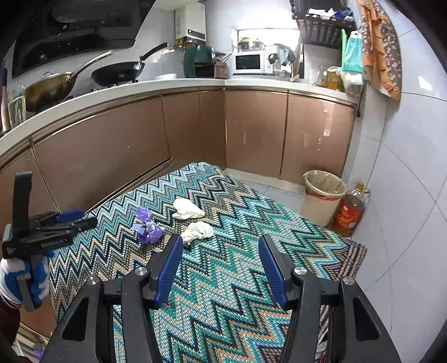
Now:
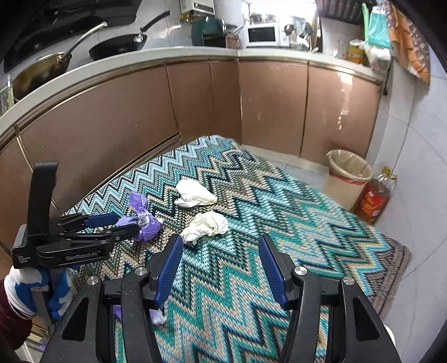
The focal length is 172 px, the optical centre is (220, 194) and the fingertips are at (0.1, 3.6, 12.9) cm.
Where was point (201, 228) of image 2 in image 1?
[193, 233]
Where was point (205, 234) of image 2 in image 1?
[196, 238]
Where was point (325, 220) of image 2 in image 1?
[288, 227]
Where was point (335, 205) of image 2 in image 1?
[296, 215]
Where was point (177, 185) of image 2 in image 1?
[173, 203]
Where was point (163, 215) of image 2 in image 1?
[164, 225]
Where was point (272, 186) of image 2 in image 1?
[247, 203]
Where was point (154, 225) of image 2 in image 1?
[158, 231]
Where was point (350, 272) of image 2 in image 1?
[309, 264]
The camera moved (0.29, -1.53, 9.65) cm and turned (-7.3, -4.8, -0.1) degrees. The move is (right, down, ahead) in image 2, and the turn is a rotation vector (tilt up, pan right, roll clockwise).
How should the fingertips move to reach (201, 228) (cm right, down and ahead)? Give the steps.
Match in image 1: (193, 233)
Lens distortion: small
Without the rotation = (193, 233) rotated by (7.3, 4.8, 0.1) degrees = (208, 210)
Parallax in y = 210 - 228 = -18 px
Pixels from centre = 210 - 194 = 16 px
Depth = (focal length × move down - pixels from centre × move ahead) / parallax = (172 × (-1.53) - 16 × 9.65) / (-18) = (-263.16 - 154.4) / (-18) = -417.56 / (-18) = 23.2 cm
Right of the camera = (x - centre x) × depth / focal length = (201 - 220) × 23.2 / 172 = -2.6 cm
Down from the camera = (y - centre y) × depth / focal length = (228 - 194) × 23.2 / 172 = 4.6 cm
Offset = (right, down, depth) - fingertips = (-2.6, 4.6, 23.2) - (0.1, 3.6, 12.9) = (-2.7, 1.0, 10.3) cm
Would the fingertips close on that exact spot? no
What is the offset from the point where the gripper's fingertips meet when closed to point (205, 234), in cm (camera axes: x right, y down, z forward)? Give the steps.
Match in image 1: (196, 238)
Lens distortion: small
Without the rotation = (196, 238) rotated by (7.3, 4.8, 0.1) degrees = (211, 215)
Parallax in y = 215 - 234 = -19 px
Pixels from centre = 215 - 194 = 21 px
Depth = (focal length × move down - pixels from centre × move ahead) / parallax = (172 × (-1.53) - 21 × 9.65) / (-19) = (-263.16 - 202.65) / (-19) = -465.81 / (-19) = 24.5 cm
Right of the camera = (x - centre x) × depth / focal length = (205 - 220) × 24.5 / 172 = -2.1 cm
Down from the camera = (y - centre y) × depth / focal length = (234 - 194) × 24.5 / 172 = 5.7 cm
Offset = (right, down, depth) - fingertips = (-2.1, 5.7, 24.5) - (0.1, 3.6, 12.9) = (-2.2, 2.1, 11.6) cm
Would the fingertips close on that exact spot? no
